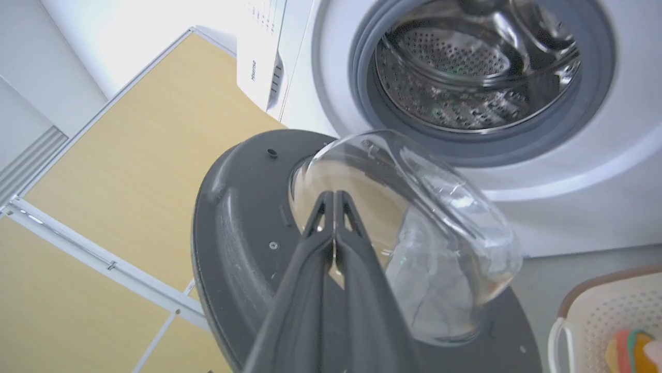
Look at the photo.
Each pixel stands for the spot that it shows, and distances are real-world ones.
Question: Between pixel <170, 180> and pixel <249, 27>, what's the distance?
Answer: 36.5 inches.

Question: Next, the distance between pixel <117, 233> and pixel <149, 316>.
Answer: 14.1 inches.

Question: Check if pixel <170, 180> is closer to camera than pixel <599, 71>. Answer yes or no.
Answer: No.

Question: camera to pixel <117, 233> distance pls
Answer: 40.0 inches.

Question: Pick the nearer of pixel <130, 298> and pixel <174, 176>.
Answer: Pixel <130, 298>.

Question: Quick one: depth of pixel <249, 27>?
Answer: 17.0 inches.

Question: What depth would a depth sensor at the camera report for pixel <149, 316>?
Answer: 38.1 inches.

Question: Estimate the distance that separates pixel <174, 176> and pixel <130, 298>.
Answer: 20.2 inches.

